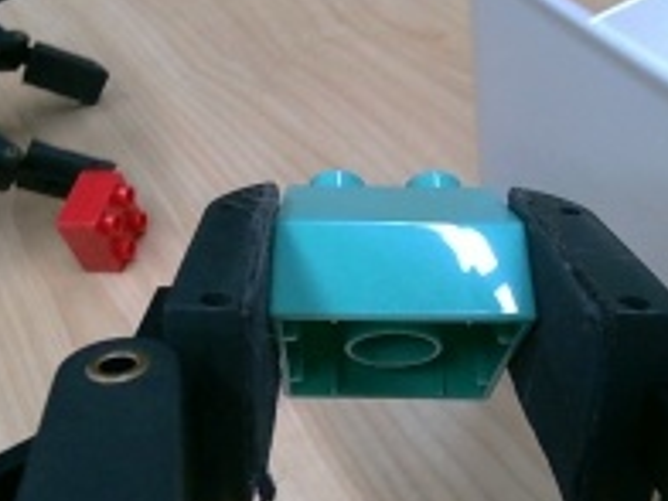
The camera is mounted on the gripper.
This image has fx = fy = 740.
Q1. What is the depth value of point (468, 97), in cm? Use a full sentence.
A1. The distance from the camera to point (468, 97) is 35.9cm.

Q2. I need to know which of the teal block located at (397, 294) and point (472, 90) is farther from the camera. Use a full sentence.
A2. From the camera's viewpoint, the farther of the teal block located at (397, 294) and point (472, 90) is point (472, 90).

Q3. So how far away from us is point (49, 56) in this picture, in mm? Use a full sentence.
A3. The distance from the camera to point (49, 56) is 378mm.

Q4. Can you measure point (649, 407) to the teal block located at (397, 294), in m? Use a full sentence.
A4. The teal block located at (397, 294) lies at a distance from point (649, 407) of about 0.032m.

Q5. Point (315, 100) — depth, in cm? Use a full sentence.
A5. Relative to the camera, point (315, 100) sits at a depth of 37.6cm.

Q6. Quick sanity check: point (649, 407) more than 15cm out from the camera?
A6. No.

